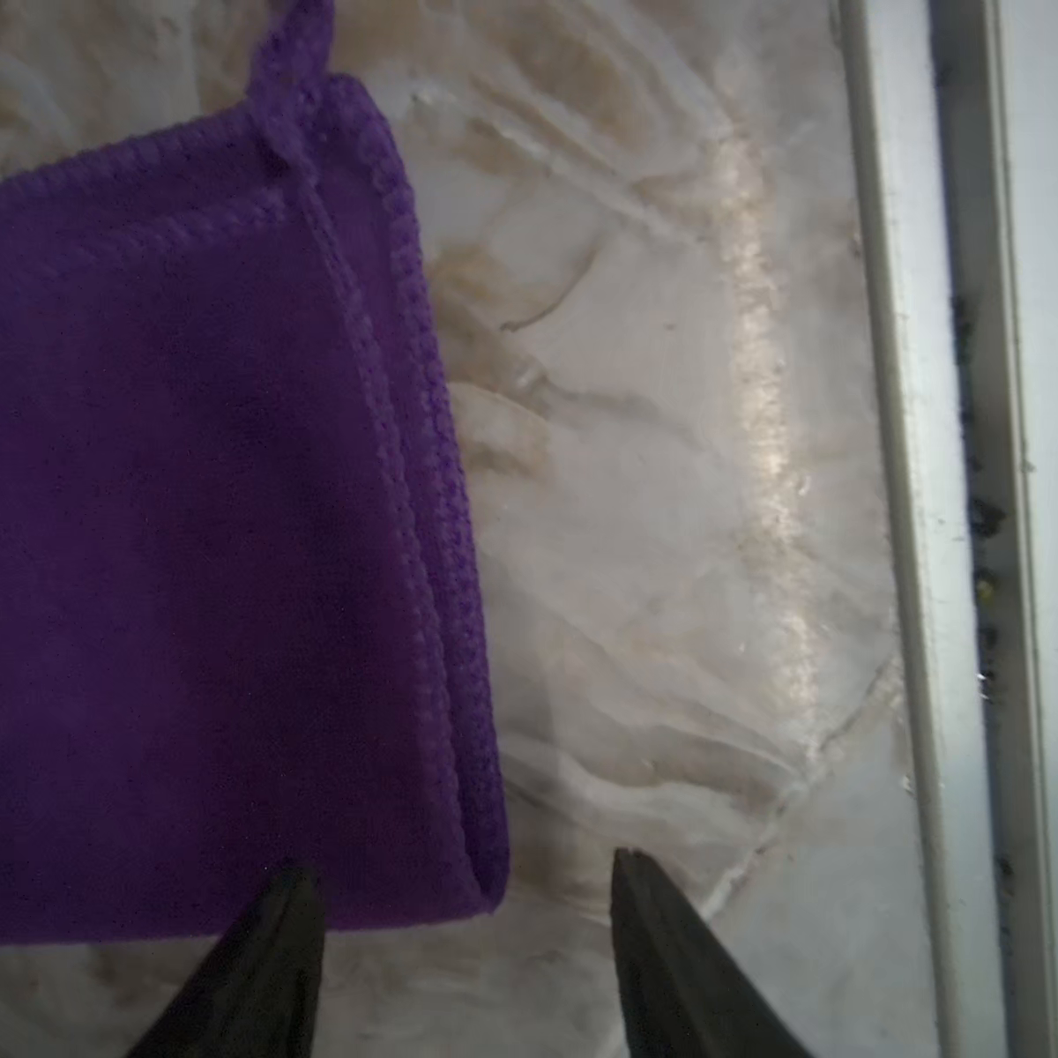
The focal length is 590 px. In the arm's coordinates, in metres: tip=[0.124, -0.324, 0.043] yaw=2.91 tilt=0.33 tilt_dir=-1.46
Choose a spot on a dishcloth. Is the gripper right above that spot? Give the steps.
Dishcloth: pixel (46, 550)
Where the gripper would land: (484, 798)
Offset right in the image ≈ -0.084 m
Offset up in the image ≈ 0.046 m
Image right, in the arm's axes = (cos(yaw), sin(yaw)) = (cos(2.91), sin(2.91)) = (-0.973, 0.230)
Image up, in the arm's axes = (-sin(yaw), cos(yaw)) = (-0.230, -0.973)
Move = offset right × image right + offset up × image up = -0.084 × (-0.973, 0.230) + 0.046 × (-0.230, -0.973) = (0.071, -0.064) m
New position = tip + move = (0.124, -0.324) + (0.071, -0.064) = (0.195, -0.388) m
Distance to move = √(0.071² + (-0.064)²) = 0.096 m
Lined up (within 0.02 m)? 0.096 ≥ 0.02, so no
